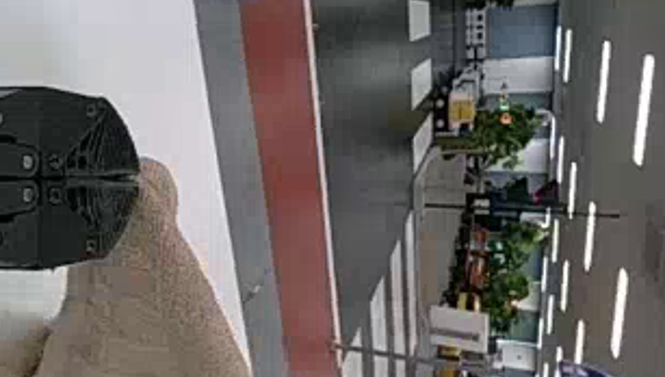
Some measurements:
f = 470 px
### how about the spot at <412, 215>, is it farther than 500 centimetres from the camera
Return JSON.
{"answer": true}

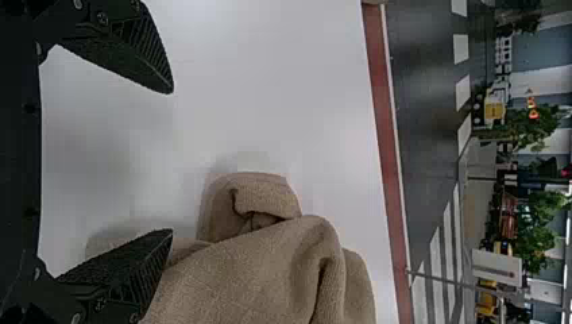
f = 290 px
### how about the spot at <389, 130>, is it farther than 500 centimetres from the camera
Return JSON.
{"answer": false}

